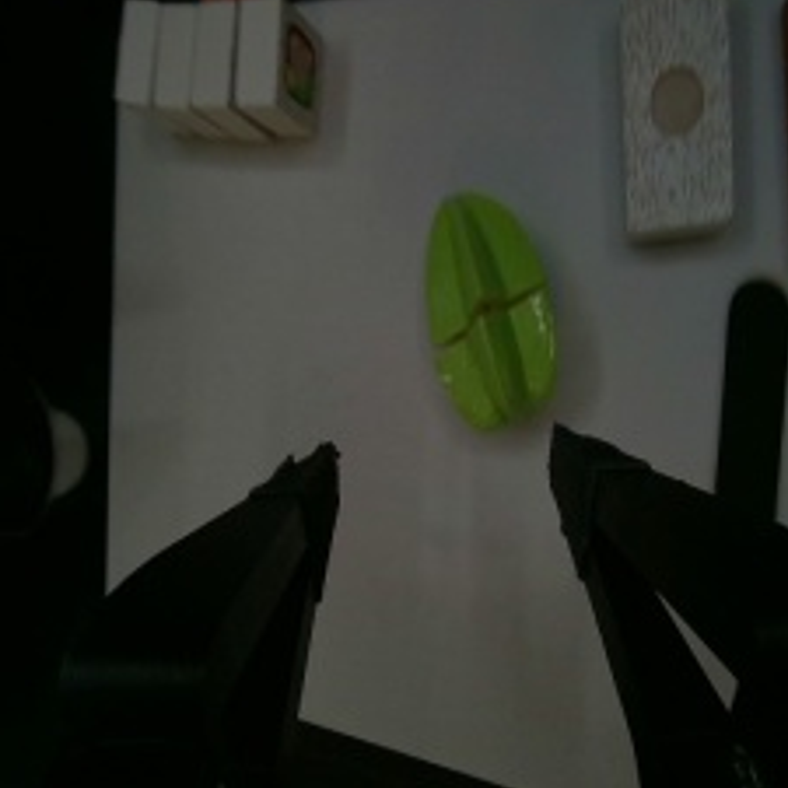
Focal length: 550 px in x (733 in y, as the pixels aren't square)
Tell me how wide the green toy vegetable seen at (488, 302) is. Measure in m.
The green toy vegetable seen at (488, 302) is roughly 0.044 m across.
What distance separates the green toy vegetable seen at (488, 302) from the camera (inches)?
The green toy vegetable seen at (488, 302) has a depth from the camera of 7.5 in.
